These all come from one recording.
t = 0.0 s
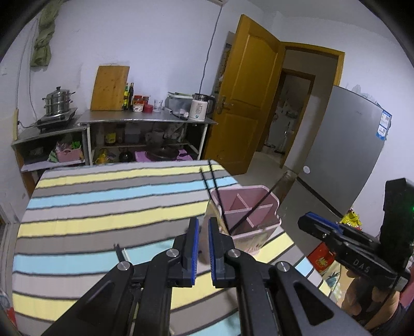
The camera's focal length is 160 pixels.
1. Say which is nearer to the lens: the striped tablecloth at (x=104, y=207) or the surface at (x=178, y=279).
The surface at (x=178, y=279).
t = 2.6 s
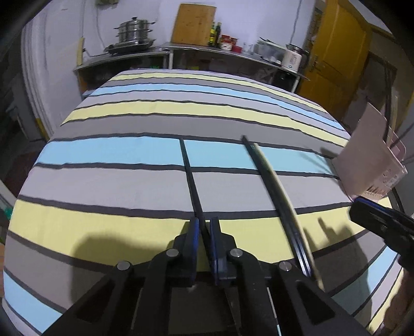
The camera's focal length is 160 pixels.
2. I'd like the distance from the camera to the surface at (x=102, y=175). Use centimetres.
Approximately 14 centimeters.
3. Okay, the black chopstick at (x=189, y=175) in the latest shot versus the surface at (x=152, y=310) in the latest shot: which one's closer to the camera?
The surface at (x=152, y=310) in the latest shot.
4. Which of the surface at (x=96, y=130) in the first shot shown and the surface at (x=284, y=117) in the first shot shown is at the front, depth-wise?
The surface at (x=96, y=130) in the first shot shown.
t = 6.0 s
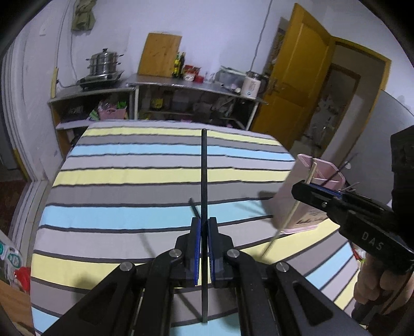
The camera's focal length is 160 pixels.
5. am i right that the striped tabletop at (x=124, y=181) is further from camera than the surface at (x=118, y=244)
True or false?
True.
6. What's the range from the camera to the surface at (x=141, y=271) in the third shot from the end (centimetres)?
Approximately 7 centimeters.
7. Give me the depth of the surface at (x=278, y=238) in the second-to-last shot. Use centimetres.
Approximately 13 centimeters.
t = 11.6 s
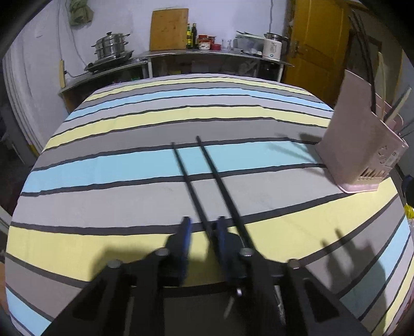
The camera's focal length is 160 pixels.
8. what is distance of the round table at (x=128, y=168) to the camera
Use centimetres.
Approximately 16 centimeters.
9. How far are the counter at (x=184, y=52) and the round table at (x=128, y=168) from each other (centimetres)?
Approximately 110 centimeters.
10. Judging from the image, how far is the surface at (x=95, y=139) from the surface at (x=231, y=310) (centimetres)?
Approximately 27 centimeters.
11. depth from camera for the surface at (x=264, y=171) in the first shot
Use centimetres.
Approximately 262 centimeters.
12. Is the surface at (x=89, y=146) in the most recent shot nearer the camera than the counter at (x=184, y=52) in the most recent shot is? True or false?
True.
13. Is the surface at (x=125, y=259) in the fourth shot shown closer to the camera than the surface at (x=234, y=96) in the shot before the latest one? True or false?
True.
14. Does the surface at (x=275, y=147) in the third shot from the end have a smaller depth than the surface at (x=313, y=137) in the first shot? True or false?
True.
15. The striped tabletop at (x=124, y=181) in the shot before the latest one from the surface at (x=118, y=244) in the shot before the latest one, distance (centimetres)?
Approximately 14 centimeters.
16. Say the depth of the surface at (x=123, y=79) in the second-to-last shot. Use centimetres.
Approximately 100 centimeters.
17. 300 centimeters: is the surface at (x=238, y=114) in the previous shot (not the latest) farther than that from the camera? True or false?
False.
